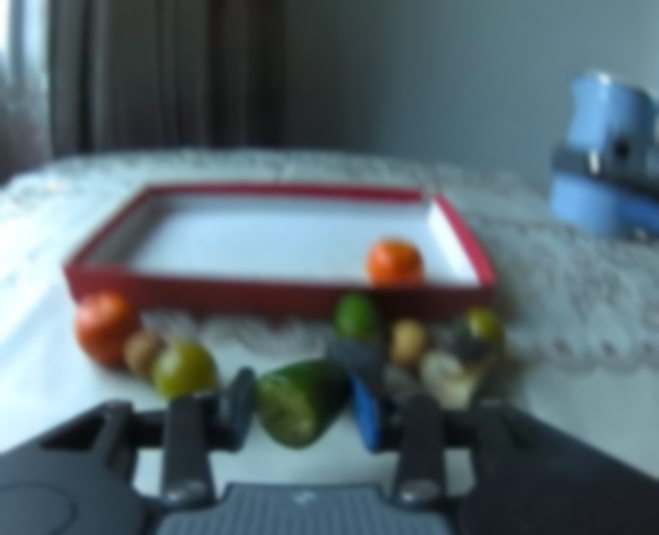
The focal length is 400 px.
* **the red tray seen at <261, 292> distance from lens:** 25.0 cm
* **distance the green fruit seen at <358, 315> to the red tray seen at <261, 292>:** 6.5 cm
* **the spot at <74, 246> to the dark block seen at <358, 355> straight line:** 30.6 cm
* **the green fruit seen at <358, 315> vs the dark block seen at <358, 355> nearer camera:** the dark block
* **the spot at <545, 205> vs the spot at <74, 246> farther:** the spot at <545, 205>
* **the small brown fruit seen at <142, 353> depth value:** 19.7 cm
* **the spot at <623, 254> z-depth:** 42.4 cm
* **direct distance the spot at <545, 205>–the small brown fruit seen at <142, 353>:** 57.9 cm
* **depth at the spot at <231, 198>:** 40.8 cm
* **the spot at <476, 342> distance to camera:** 20.7 cm
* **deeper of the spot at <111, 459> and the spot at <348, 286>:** the spot at <348, 286>
